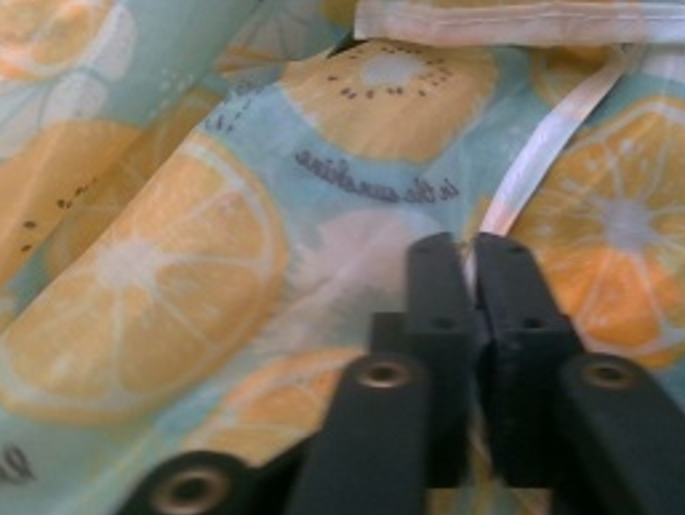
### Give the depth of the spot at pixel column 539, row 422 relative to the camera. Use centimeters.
About 7.5cm

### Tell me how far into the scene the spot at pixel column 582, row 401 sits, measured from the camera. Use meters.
About 0.062m

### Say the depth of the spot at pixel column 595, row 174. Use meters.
About 0.121m

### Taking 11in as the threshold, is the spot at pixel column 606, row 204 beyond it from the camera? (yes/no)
No

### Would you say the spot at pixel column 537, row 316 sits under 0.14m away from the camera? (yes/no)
Yes

